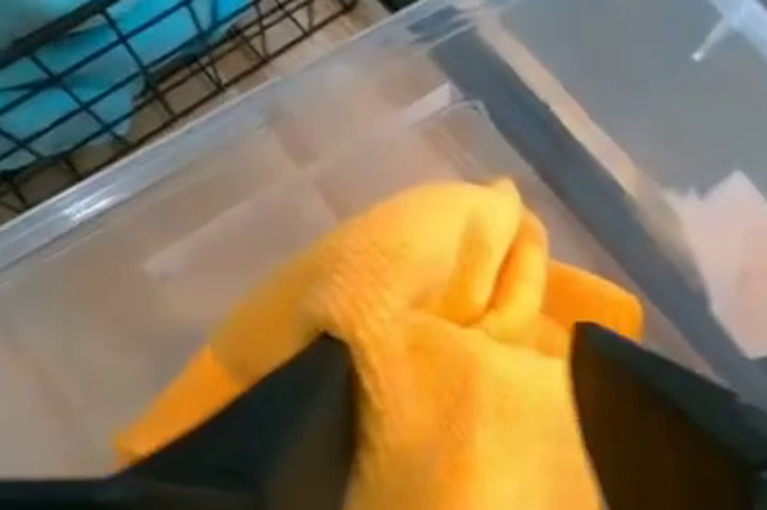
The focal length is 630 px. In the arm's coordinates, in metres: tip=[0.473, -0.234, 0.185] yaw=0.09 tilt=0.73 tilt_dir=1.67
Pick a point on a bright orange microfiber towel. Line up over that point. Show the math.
Bright orange microfiber towel: at (422, 348)
Where the gripper would land: (471, 361)
Gap right in the image ≈ -0.009 m
Gap up in the image ≈ 0.002 m
Image right, in the arm's axes = (cos(yaw), sin(yaw)) = (cos(0.09), sin(0.09)) = (0.996, 0.090)
Image up, in the arm's axes = (-sin(yaw), cos(yaw)) = (-0.090, 0.996)
Move = gap right × image right + gap up × image up = -0.009 × (0.996, 0.090) + 0.002 × (-0.090, 0.996) = (-0.009, 0.001) m
Goal = tip + move = (0.473, -0.234) + (-0.009, 0.001) = (0.464, -0.233) m
Length of the move = √((-0.009)² + 0.001²) = 0.009 m
Lined up to begin with (within 0.02 m)? 0.009 < 0.02, so yes
